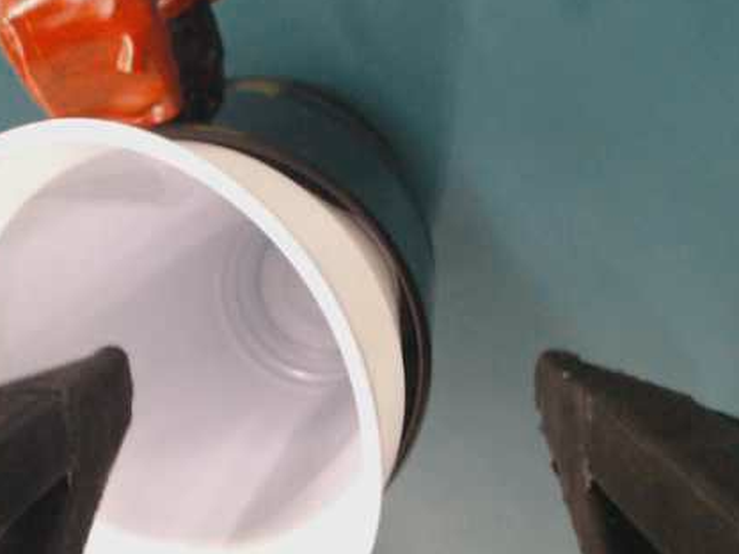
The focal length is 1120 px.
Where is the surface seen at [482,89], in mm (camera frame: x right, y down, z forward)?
(22, -36, 221)

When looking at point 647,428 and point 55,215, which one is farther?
point 55,215

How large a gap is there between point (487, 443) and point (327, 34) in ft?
0.305

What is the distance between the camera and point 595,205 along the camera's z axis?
0.741 ft

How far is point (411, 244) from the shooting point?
190 millimetres

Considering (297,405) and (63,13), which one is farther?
(297,405)

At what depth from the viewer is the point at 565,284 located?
0.759ft

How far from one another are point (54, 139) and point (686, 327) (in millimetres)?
140

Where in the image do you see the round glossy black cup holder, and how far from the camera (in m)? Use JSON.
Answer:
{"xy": [350, 169], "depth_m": 0.177}

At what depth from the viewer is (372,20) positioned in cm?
21.8

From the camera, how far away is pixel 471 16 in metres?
0.217

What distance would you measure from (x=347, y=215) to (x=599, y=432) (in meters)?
0.070

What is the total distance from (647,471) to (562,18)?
0.474ft

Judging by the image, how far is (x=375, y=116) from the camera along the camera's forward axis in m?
0.223

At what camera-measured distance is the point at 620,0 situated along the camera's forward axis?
21.4 cm

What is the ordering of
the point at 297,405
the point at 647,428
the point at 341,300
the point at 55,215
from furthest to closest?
the point at 297,405 > the point at 55,215 > the point at 341,300 > the point at 647,428

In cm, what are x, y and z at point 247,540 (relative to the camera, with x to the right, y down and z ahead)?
(-2.1, 4.5, 18.6)

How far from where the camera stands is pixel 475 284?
0.764 feet
